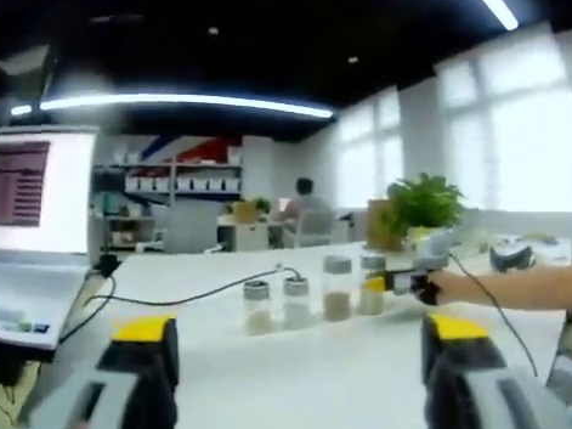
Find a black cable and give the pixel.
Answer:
[179,303]

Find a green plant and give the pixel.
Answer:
[425, 205]

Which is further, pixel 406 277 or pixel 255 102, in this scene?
pixel 255 102

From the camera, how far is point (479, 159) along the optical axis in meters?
1.984

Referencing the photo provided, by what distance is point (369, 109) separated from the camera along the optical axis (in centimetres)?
357.5

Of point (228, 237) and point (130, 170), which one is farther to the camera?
point (130, 170)

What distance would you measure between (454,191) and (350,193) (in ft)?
10.561

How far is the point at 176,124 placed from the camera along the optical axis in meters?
4.902

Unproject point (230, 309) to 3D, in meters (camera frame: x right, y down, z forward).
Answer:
(-0.125, 0.209, 0.525)

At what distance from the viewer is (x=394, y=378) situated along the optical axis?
26.1 cm

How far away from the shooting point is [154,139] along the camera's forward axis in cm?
471.7

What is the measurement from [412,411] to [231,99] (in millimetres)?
3913

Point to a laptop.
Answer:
(9, 224)

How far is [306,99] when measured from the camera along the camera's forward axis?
4.046 m

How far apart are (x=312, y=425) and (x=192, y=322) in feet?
1.059

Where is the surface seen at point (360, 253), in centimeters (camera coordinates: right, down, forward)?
(34.9, 18.5, 115.8)

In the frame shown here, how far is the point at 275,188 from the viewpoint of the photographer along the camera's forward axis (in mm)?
5438

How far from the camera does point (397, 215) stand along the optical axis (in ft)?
3.439

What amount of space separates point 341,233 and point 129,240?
4059 mm

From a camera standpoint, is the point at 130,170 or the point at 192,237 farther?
the point at 130,170
